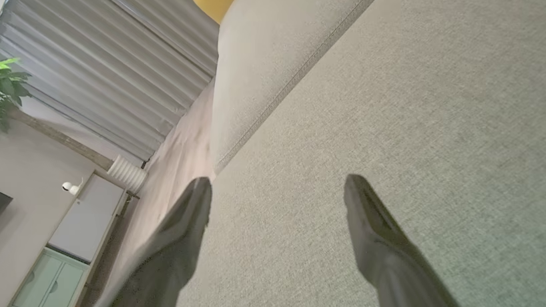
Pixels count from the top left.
Operator: Judge whether the spot at (431, 223) lies more than 0.7 feet away from the camera.
Robot: no
Operator: Check whether the distance from the camera to the spot at (53, 249) is below 4 feet.
Robot: no
Operator: How far is the spot at (477, 249) away from the spot at (115, 99)? In feet, please. A rough figure will do.
Robot: about 14 feet
Operator: Is the spot at (115, 99) less than 20 feet out from the lens?
Robot: yes
Operator: Estimate depth: the spot at (81, 76). In feet, please. A rough figure will do.
Robot: about 12 feet
Operator: What's the depth to the spot at (23, 2)? In feet, please. A rough figure will do.
Robot: about 11 feet
Operator: Can you see whether the spot at (399, 27) or the spot at (477, 249) is farther from the camera?
Robot: the spot at (399, 27)
